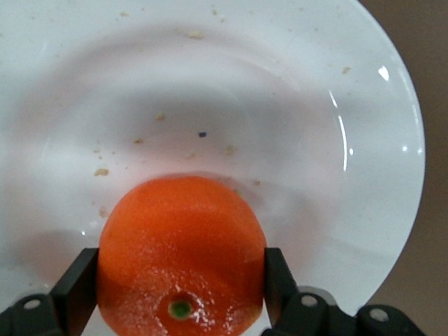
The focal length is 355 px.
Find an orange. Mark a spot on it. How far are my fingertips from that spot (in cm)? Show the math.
Where the fingertips would meet: pixel (181, 261), depth ≈ 16.4 cm
Orange: pixel (180, 255), depth ≈ 12.6 cm
Ahead = object depth - fingertip depth = 12.6 - 16.4 = -3.8 cm
Right of the fingertips ≈ 0.2 cm
Down from the fingertips ≈ -1.6 cm
Total distance = √(ahead² + right² + down²) = √((-3.8)² + 0.2² + (-1.6)²) = 4.1 cm
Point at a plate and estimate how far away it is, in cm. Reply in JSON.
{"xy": [183, 24], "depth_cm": 14.2}
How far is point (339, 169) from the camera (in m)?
0.169
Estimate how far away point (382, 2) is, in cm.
16.5
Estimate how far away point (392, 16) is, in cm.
16.8
